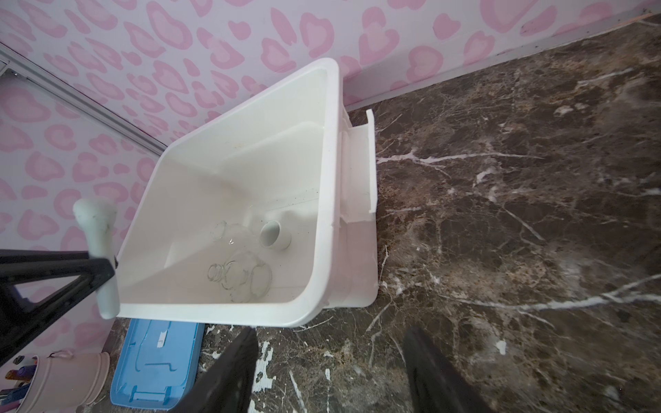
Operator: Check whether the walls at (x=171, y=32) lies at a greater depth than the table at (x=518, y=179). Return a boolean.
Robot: True
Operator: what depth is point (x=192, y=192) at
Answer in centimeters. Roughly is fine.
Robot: 39 cm, roughly.
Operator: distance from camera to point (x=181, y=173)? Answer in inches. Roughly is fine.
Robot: It's about 15 in away.
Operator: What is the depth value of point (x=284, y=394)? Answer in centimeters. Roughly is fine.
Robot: Roughly 30 cm from the viewpoint.
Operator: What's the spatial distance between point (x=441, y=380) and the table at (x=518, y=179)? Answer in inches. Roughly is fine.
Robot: Looks like 11 in.
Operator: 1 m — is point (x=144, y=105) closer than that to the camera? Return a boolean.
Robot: True
